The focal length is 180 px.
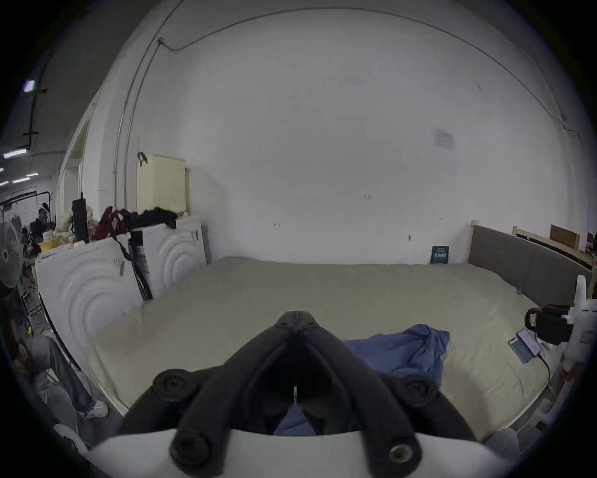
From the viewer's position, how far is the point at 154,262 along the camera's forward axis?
2.585ft

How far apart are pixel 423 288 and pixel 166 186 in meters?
1.79

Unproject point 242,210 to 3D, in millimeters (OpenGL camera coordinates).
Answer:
(-437, 226, -1303)

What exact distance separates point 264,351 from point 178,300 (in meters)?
0.86

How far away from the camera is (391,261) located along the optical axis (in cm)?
119.8

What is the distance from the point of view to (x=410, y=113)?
925mm

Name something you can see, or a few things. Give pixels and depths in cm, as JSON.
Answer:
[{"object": "shirt", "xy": [403, 350], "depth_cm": 37.9}]

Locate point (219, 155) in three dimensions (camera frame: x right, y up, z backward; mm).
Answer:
(-644, 682, -1235)

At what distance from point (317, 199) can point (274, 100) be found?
2.826ft

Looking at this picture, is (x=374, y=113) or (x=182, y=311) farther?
(x=374, y=113)

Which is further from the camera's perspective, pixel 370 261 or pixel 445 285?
pixel 370 261

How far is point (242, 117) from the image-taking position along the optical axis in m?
1.13

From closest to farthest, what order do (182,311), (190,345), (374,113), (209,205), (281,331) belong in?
(281,331)
(190,345)
(182,311)
(374,113)
(209,205)

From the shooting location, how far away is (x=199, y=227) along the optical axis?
123.1cm

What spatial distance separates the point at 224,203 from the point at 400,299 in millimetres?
1350

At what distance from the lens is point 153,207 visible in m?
0.95

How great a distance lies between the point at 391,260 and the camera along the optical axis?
1.20 metres

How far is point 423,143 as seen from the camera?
965 millimetres
